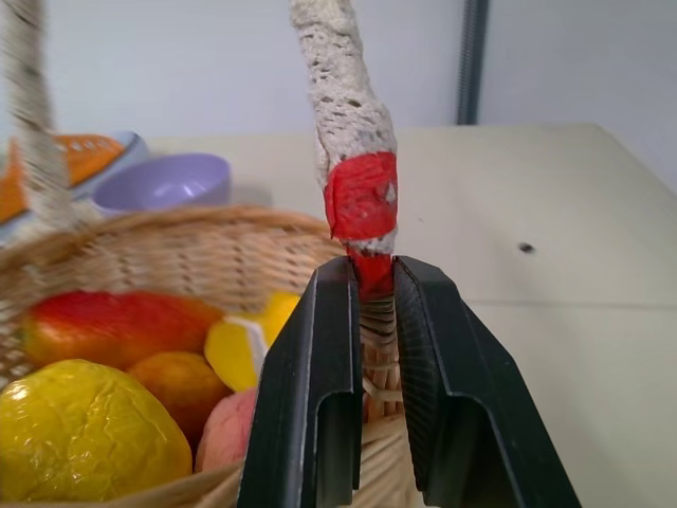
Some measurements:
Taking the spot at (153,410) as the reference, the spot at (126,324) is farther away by 70 mm.
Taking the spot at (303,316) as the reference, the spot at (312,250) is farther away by 158 mm.
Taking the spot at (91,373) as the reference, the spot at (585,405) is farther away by 79 mm.
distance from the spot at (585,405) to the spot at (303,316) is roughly 221 mm
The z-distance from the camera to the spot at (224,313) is 253 mm.
